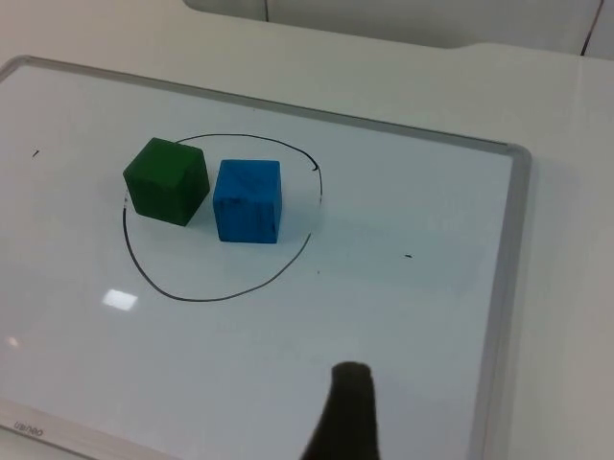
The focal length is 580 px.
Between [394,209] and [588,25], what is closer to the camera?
[394,209]

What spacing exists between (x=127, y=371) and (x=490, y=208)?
1.083 feet

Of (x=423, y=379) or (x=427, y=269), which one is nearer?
(x=423, y=379)

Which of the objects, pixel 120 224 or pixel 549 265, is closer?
pixel 549 265

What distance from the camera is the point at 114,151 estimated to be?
1.884 feet

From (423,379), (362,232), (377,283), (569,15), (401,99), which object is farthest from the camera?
(569,15)

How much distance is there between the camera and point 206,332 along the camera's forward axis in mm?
436

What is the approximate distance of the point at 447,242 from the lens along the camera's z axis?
0.49 metres

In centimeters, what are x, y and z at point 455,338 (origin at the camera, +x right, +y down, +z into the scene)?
(10.9, 6.8, 43.0)

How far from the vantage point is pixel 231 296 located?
45.8cm

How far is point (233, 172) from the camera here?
47.2 cm

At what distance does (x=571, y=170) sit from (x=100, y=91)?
1.610 ft

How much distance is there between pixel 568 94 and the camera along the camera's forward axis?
0.64 meters

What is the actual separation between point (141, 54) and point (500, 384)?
21.48 inches

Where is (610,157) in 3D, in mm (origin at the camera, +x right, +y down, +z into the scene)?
(292, -85, 566)

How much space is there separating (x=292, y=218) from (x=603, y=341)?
10.29 inches

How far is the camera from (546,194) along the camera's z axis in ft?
1.75

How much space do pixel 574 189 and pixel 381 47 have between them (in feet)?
0.96

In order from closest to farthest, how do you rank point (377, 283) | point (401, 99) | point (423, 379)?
1. point (423, 379)
2. point (377, 283)
3. point (401, 99)

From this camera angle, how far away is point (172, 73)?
0.67 meters

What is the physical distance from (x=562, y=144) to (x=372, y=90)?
7.99 inches

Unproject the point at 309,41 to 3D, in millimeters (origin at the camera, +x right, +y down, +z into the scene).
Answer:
(4, -249, 712)

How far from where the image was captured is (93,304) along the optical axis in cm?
45.5
